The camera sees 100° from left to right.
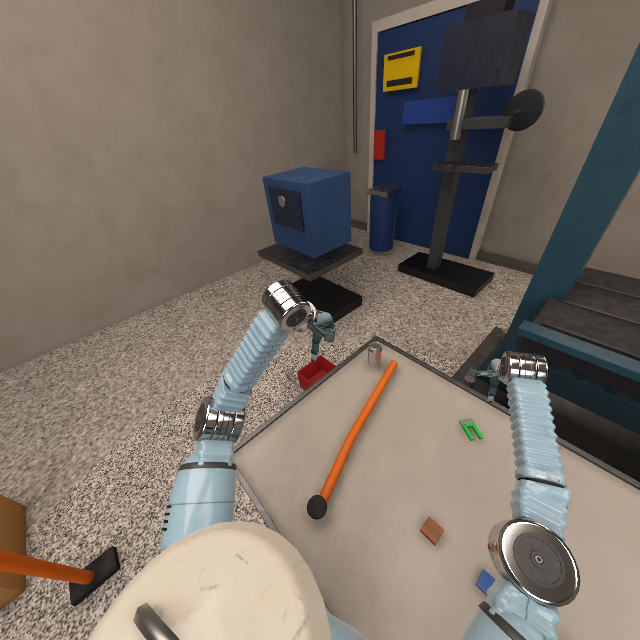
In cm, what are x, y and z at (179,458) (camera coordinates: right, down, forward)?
(-96.5, 95.1, 183.8)

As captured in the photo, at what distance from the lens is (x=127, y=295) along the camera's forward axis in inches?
124.28

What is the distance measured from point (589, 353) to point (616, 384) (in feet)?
0.663

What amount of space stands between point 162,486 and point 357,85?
5.080m

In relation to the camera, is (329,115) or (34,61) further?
(329,115)

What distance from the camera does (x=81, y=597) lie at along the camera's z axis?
130.4 centimetres

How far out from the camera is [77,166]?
2.457 m

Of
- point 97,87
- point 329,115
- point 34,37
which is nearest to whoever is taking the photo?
point 34,37

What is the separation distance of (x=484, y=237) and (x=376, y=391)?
132.94 inches

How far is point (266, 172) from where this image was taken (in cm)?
367.5

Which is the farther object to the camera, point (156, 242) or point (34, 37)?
point (156, 242)

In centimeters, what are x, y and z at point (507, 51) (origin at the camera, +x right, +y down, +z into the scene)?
(136.8, -195.9, 195.3)

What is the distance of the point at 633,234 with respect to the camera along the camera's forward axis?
252.8cm

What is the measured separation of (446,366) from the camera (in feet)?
7.429

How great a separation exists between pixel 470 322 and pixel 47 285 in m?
4.218

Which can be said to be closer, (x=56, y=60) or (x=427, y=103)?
(x=56, y=60)

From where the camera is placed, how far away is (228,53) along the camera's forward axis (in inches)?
112.61

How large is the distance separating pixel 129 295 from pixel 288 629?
3.795 meters

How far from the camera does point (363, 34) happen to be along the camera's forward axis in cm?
342.4

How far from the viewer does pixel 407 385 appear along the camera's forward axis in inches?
44.03

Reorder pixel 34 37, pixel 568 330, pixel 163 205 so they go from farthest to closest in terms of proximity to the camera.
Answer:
pixel 163 205
pixel 34 37
pixel 568 330

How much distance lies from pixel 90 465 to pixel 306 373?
1.622 meters

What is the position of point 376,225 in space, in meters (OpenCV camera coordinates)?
(0.786, -1.314, 3.724)
